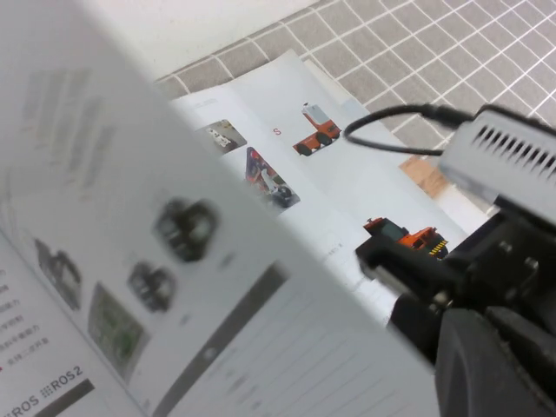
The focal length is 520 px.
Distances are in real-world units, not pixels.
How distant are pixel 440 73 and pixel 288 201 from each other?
28.0 centimetres

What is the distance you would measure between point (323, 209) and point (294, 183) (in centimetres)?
3.6

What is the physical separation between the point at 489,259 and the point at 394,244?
0.169 feet

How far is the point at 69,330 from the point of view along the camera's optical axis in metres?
0.335

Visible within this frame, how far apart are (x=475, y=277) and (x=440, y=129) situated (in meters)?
0.364

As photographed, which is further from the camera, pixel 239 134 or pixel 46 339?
pixel 239 134

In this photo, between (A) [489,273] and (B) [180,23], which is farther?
(B) [180,23]

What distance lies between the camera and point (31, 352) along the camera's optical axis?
1.056 ft

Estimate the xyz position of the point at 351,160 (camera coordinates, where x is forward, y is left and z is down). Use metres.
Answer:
(0.500, -0.073, -0.053)

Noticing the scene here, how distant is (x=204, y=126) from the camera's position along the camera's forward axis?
0.474 m

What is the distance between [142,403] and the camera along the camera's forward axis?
1.017ft

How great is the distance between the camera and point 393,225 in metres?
0.471

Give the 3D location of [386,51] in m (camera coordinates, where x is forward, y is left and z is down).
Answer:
(0.602, -0.127, -0.187)

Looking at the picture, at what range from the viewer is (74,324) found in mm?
329

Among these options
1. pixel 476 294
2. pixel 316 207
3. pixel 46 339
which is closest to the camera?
pixel 476 294

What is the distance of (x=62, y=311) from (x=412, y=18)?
530 mm

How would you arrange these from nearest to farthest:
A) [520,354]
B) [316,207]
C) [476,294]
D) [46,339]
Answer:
[520,354] < [476,294] < [46,339] < [316,207]

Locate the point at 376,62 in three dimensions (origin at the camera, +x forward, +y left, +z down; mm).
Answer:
(587, -113, -170)

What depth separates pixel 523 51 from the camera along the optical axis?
2.221 ft

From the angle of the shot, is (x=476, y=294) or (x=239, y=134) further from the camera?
(x=239, y=134)

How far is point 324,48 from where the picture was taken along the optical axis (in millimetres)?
577

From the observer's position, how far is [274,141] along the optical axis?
0.487 m
